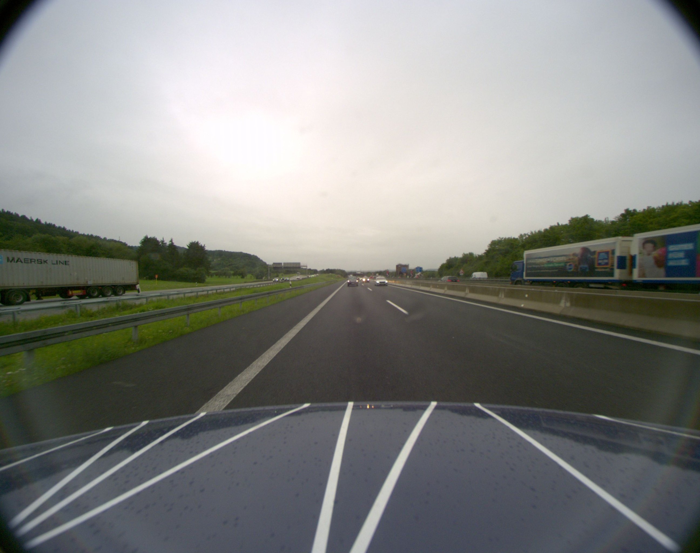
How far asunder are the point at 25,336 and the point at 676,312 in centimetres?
1694

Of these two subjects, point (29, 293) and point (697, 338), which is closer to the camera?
point (697, 338)

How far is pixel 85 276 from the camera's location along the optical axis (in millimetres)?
21085

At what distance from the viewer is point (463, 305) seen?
12.8 meters

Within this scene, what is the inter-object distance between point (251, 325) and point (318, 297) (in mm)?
11640

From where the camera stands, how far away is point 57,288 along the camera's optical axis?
19.8 m

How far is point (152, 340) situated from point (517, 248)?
8105 cm

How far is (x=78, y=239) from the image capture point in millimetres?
77319

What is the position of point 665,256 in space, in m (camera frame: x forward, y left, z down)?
(12.40, -15.84, -1.16)

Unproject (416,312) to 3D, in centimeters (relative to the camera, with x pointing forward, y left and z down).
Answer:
(1103, -294, 149)

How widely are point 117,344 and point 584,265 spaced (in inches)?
949

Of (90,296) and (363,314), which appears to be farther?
(90,296)

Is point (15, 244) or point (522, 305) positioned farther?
point (15, 244)

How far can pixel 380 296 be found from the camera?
19.1m

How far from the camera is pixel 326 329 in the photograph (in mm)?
7999

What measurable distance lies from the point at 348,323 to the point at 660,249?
54.5 feet

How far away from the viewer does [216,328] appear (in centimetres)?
866

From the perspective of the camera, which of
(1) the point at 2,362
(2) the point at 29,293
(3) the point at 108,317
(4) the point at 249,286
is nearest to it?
(1) the point at 2,362

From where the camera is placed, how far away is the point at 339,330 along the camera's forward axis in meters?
7.65

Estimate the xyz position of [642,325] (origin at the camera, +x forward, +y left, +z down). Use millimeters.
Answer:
(6026, -7123, 1141)

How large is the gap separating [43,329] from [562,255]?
2808 centimetres

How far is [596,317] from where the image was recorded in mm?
7141

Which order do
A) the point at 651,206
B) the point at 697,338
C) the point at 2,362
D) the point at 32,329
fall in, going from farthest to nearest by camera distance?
1. the point at 651,206
2. the point at 32,329
3. the point at 697,338
4. the point at 2,362
